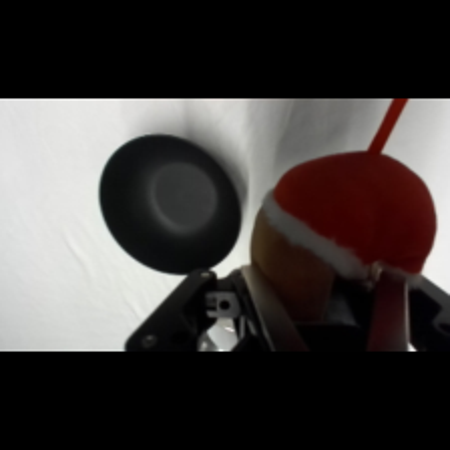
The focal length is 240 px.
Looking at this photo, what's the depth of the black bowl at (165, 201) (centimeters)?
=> 34.2 cm
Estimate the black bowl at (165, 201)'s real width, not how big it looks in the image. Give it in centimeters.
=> 17.3 cm
